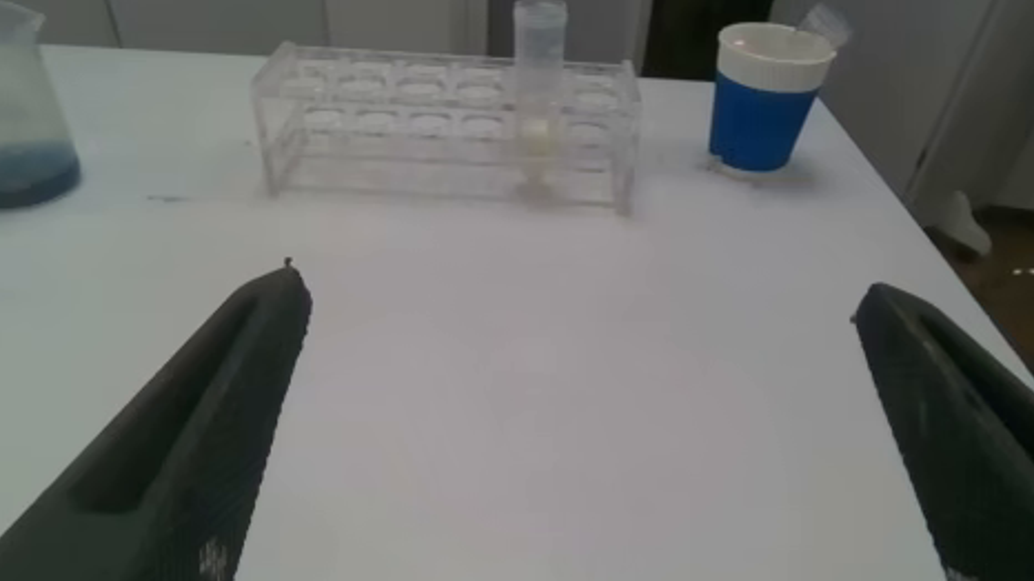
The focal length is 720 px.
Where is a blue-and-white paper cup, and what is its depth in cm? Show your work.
Pixel: (773, 60)
Endpoints: (765, 170), (779, 26)
Size in the image = √((779 − 765)² + (170 − 26)²) = 145 px
Real size ≈ 10.0 cm
Depth = focal length × real size / size in the image = 720 × 10.0 / 145 = 49.7 cm
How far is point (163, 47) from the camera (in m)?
1.347
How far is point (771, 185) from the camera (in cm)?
51.2
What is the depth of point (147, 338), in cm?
36.2
